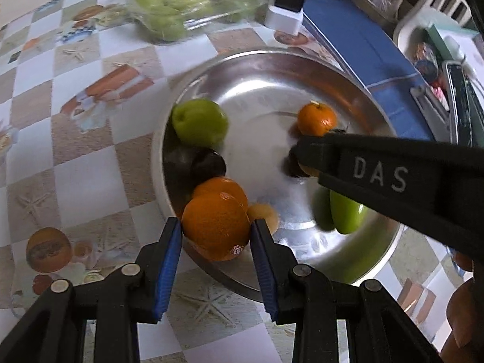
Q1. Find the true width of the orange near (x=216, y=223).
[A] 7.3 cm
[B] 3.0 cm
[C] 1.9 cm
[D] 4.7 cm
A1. B

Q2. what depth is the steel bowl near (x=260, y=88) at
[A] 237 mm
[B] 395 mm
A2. A

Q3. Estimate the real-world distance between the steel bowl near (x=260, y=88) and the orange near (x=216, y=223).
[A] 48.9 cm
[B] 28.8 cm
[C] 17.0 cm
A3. C

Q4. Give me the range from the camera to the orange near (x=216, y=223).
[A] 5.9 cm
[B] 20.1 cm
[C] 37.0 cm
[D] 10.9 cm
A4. D

